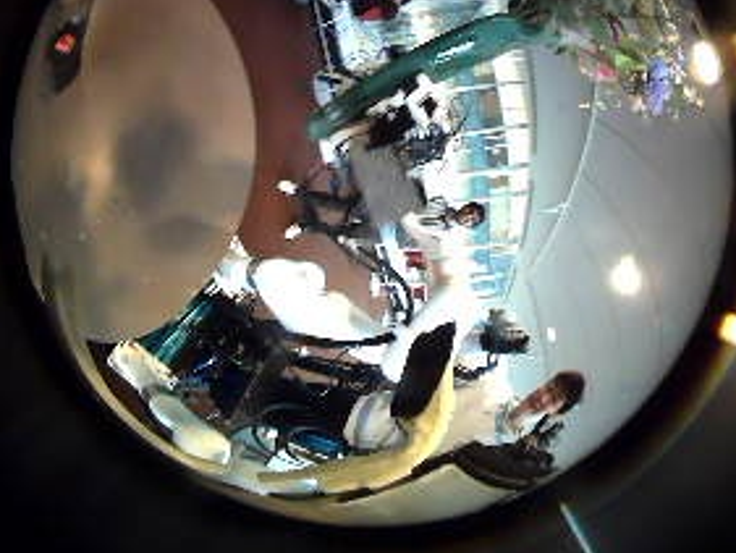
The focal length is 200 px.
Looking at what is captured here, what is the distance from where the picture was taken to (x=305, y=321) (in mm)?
445

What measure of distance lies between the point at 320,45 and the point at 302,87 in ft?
3.587

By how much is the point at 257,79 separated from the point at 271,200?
1.105 m

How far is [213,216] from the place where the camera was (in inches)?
16.86

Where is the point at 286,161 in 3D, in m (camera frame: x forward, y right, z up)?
(1.613, -0.819, 1.023)

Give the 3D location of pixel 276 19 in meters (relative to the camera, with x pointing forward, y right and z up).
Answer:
(0.694, -1.087, 2.388)

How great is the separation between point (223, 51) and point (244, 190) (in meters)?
0.433

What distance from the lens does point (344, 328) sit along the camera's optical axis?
0.441 m

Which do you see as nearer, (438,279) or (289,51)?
(438,279)

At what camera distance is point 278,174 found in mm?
1561

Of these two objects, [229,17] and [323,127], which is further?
[229,17]

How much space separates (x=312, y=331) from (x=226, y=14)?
214.0 cm

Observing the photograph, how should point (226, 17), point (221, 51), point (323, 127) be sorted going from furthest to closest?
point (226, 17) → point (221, 51) → point (323, 127)

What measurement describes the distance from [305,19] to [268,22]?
1.012 m

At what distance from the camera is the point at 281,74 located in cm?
114.8

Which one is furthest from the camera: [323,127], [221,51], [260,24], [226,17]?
[260,24]

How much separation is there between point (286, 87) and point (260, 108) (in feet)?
1.772

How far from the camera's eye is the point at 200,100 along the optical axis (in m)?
0.259

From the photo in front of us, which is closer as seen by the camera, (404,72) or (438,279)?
(404,72)

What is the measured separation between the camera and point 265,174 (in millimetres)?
1419

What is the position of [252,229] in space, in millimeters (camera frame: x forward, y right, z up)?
(1433, -897, 283)

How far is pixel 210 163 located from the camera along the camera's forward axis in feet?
1.212

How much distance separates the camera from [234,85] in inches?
12.32
